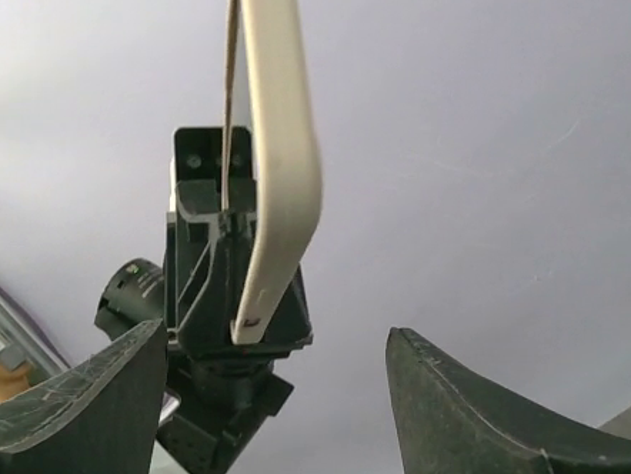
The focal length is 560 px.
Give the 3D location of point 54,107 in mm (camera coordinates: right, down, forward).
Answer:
(-334, -165, 708)

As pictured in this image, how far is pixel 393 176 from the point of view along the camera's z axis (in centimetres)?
70.9

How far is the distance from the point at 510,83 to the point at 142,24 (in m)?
0.45

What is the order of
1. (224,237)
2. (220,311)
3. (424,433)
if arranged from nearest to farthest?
(424,433)
(224,237)
(220,311)

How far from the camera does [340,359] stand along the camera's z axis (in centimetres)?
75.2

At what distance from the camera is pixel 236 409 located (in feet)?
1.18

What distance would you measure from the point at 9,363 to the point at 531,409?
2.699 feet

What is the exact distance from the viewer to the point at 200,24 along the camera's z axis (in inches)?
26.95

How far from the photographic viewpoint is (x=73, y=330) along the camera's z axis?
759mm

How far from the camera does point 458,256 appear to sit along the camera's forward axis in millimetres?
723

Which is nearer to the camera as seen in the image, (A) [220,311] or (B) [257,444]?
(A) [220,311]

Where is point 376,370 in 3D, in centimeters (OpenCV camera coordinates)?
(8.2, 18.1, 75.3)

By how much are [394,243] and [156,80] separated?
36.2 centimetres

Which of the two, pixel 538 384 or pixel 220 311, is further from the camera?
pixel 538 384

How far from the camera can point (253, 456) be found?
782mm

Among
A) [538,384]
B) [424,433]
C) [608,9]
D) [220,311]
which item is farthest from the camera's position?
[538,384]

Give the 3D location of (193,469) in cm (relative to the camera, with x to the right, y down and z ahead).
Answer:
(-8.6, 16.4, 38.1)

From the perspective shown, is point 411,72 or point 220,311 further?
point 411,72

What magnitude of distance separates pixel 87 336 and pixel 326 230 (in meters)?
0.36

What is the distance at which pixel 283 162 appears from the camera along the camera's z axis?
110mm

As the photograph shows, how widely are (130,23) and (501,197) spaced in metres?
0.50

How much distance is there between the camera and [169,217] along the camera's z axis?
30.8 centimetres

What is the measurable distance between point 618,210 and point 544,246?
96 mm
